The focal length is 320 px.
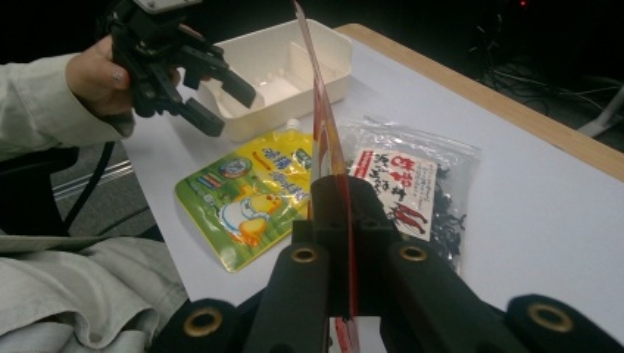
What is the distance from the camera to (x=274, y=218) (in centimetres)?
35.5

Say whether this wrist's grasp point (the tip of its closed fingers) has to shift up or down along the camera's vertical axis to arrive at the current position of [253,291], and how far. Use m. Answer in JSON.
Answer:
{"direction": "down", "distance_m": 0.107}

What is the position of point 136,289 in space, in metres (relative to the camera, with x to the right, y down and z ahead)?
(-0.203, 0.130, 0.368)

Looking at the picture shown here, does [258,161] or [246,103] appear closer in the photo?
[246,103]

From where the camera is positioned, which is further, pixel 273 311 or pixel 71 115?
pixel 71 115

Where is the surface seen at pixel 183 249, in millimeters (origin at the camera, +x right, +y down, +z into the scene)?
(-140, 79, 348)

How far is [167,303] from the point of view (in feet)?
1.174

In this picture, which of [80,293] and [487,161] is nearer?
[80,293]

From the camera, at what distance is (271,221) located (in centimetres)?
35.3

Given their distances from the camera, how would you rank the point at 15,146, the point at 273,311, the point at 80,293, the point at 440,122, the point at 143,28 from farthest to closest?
the point at 440,122
the point at 15,146
the point at 80,293
the point at 143,28
the point at 273,311

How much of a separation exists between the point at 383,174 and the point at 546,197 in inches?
8.02

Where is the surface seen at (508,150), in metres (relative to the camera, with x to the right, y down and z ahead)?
(0.276, -0.036, 0.445)

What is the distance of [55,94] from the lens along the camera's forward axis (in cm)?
32.6

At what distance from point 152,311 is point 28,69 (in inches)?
10.91

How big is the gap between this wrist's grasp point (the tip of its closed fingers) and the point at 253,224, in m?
0.251

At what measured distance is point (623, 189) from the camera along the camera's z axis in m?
0.395

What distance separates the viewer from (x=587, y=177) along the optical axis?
0.409 metres

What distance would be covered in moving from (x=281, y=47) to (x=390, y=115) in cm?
22.3

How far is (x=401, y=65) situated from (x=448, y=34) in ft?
3.917

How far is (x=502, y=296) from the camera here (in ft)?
0.998

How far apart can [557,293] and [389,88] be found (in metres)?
0.378

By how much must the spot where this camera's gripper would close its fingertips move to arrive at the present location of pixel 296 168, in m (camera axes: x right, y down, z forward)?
(-0.028, -0.017, 0.299)

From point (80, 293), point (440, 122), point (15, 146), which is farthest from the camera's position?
point (440, 122)

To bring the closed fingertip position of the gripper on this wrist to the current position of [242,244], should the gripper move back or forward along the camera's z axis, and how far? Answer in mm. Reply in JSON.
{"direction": "forward", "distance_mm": 225}

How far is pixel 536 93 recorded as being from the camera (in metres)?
1.689

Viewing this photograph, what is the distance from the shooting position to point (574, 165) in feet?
1.389

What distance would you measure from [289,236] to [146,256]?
0.208 meters
